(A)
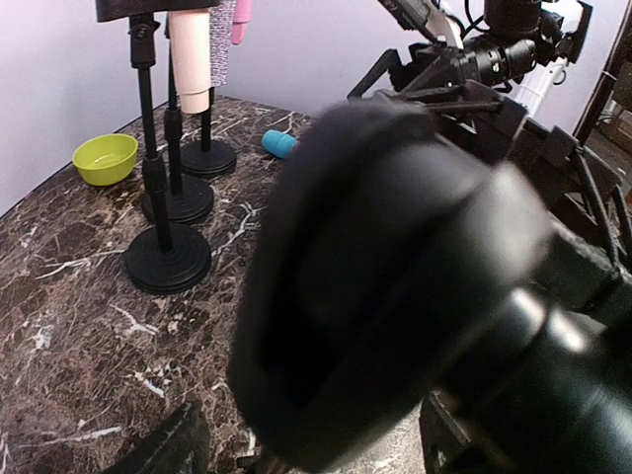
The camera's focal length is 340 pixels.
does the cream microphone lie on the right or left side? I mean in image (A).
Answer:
Left.
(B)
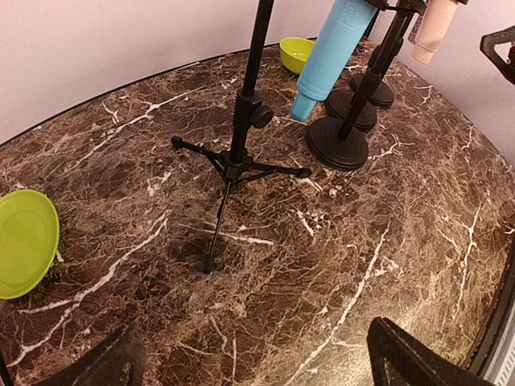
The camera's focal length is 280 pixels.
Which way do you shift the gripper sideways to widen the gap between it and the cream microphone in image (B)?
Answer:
Left.
